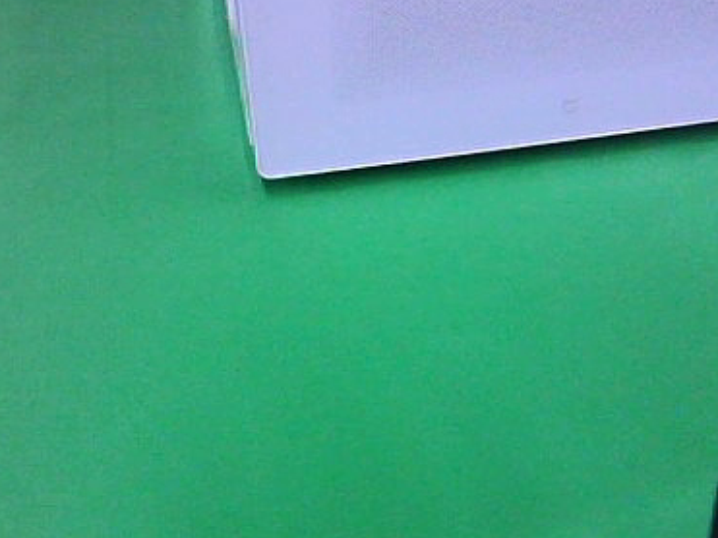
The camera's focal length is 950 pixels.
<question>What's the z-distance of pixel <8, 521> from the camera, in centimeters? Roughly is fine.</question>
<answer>Around 41 cm.</answer>
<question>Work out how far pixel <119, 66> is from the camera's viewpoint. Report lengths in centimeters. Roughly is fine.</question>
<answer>Around 64 cm.</answer>
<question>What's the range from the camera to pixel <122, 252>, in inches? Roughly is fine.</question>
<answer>Around 20 in.</answer>
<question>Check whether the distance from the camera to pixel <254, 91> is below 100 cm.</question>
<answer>Yes.</answer>
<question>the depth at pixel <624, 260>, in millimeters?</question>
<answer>Around 502 mm.</answer>
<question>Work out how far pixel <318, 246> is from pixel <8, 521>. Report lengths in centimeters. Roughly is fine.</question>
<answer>Around 21 cm.</answer>
